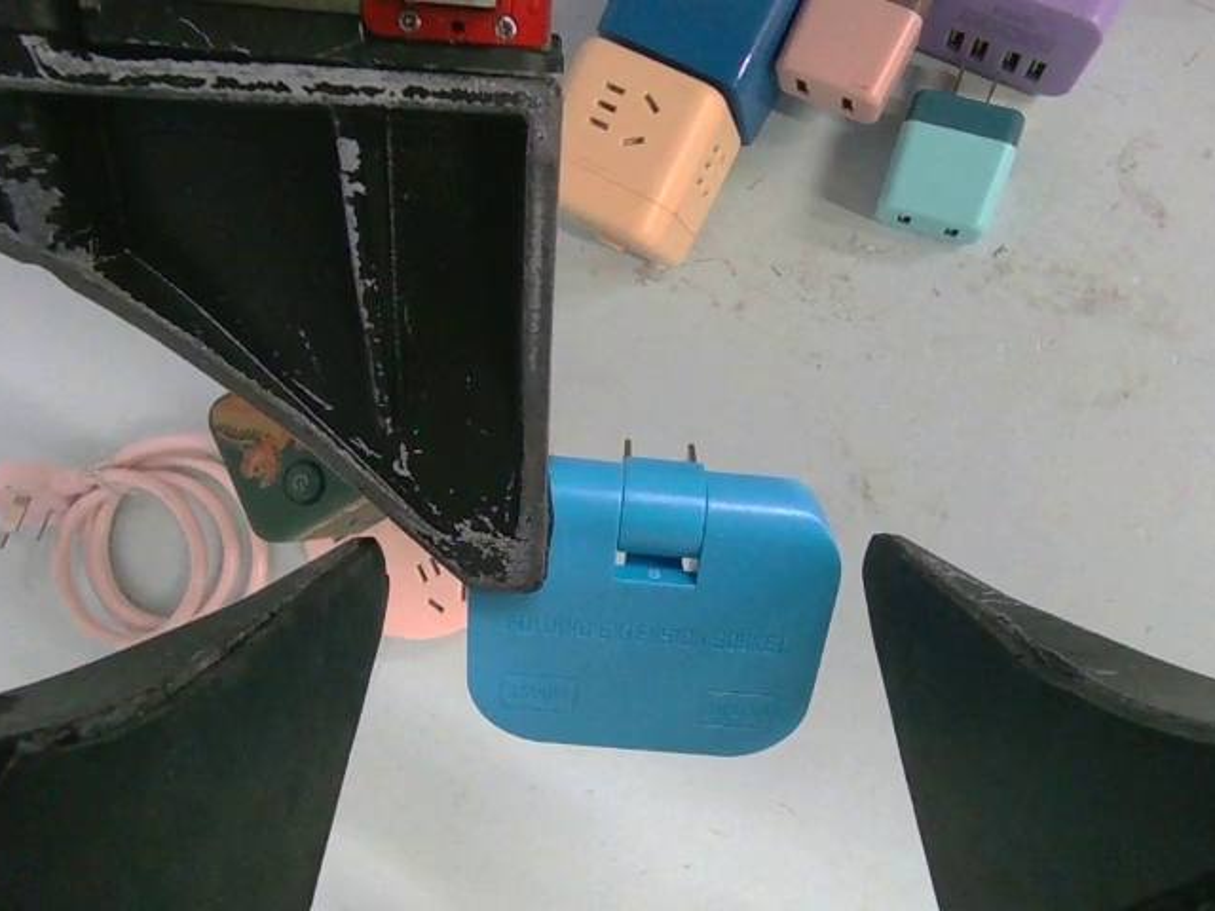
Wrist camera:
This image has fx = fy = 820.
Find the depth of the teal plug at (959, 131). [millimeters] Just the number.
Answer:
291
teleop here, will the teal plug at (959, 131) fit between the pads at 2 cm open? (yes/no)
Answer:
no
